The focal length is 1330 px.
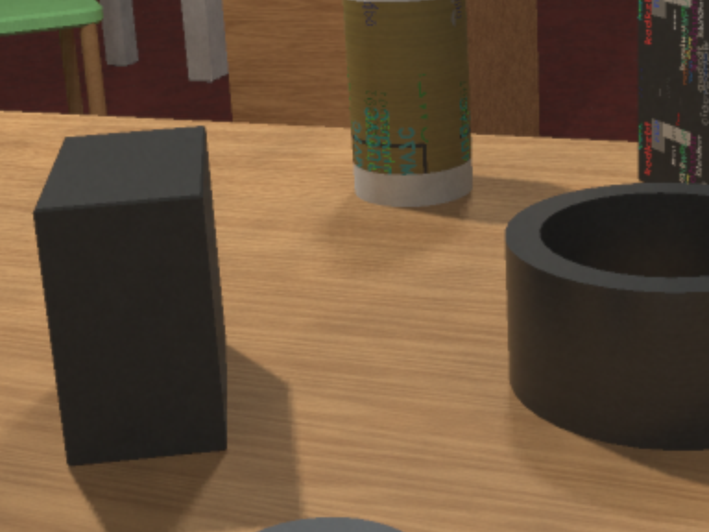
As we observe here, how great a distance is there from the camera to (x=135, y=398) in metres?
0.387

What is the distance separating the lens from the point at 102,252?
370mm

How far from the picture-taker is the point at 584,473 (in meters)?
0.372

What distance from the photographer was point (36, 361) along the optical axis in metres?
0.464

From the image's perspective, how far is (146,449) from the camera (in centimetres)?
39.3

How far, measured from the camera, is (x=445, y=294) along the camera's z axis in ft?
1.630
